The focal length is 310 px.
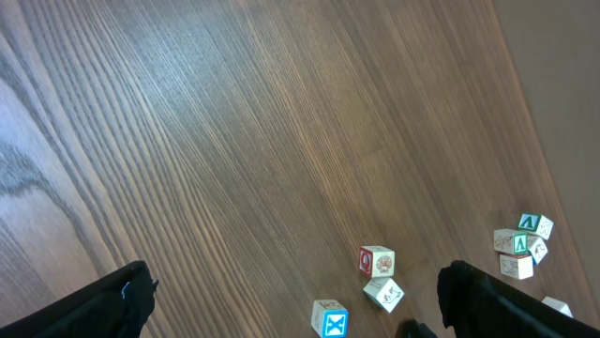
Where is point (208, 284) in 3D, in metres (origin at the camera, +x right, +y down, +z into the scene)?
(-0.095, 0.119, 0.315)

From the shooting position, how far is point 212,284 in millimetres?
316

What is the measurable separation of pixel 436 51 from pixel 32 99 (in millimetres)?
468

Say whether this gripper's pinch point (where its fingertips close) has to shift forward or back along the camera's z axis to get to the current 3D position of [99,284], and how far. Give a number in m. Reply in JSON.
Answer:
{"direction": "back", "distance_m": 0.020}

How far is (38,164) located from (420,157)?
420 millimetres

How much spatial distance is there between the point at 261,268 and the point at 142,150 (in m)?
0.17

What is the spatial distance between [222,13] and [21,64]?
187 millimetres

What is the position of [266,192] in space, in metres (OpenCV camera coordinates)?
(-0.037, 0.026, 0.336)

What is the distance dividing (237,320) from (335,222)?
6.01 inches

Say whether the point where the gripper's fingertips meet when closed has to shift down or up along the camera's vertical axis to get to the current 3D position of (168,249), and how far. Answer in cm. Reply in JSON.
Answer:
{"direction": "down", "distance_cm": 4.5}

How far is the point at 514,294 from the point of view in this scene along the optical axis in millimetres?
70

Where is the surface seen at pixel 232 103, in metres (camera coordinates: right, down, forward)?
(-0.073, -0.070, 0.324)

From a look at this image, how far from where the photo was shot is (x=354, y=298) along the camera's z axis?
1.226ft

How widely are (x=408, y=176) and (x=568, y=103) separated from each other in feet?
1.19

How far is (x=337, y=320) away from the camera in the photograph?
0.33 meters

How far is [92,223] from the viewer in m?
0.28

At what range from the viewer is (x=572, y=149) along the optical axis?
0.53 metres

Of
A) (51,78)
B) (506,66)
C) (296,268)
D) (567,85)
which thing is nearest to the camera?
(51,78)

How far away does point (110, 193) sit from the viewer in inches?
11.21

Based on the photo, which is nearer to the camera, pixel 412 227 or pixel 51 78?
pixel 51 78

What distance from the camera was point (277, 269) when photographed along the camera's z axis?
340 mm

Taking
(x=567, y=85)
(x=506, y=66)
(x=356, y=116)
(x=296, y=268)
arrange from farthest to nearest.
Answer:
(x=567, y=85), (x=506, y=66), (x=356, y=116), (x=296, y=268)

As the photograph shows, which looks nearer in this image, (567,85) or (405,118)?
(405,118)

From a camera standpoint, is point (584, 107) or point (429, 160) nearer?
point (429, 160)

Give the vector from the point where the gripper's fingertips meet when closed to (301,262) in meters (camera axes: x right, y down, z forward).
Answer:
(0.002, 0.073, 0.254)

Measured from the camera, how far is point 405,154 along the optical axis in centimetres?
40.2

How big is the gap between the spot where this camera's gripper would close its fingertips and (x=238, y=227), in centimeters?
24.1
